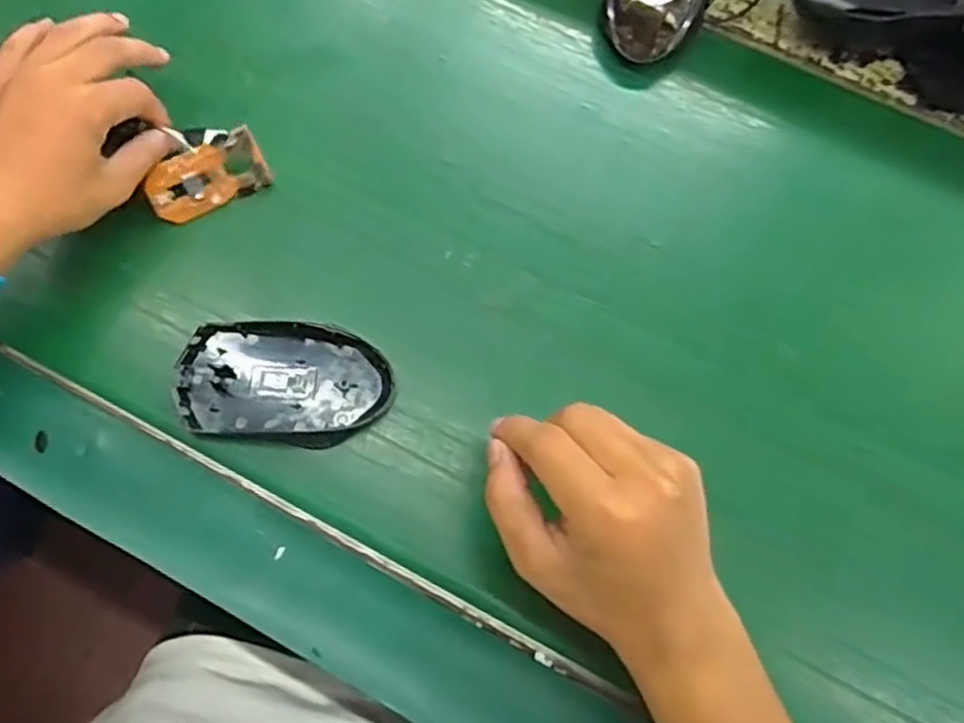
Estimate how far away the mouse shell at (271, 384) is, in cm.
38.8
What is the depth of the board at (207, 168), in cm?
42.6
